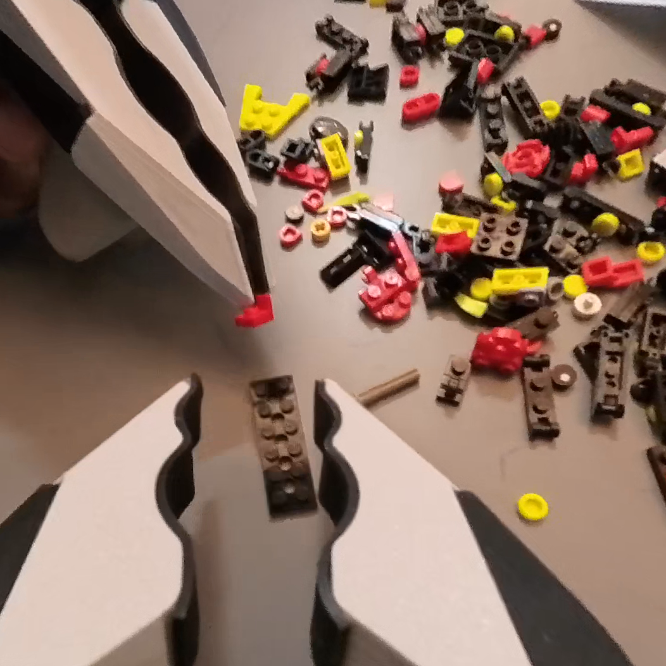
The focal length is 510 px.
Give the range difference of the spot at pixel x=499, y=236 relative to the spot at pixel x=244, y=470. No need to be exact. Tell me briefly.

3cm behind.

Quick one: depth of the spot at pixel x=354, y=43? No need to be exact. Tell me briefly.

Roughly 26cm.

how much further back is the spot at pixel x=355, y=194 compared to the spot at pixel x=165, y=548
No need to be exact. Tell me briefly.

The gap is 15cm.

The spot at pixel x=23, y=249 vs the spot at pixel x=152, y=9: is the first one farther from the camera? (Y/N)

Y.

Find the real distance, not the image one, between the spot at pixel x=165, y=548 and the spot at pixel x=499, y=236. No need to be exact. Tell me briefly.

Estimated: 17cm.

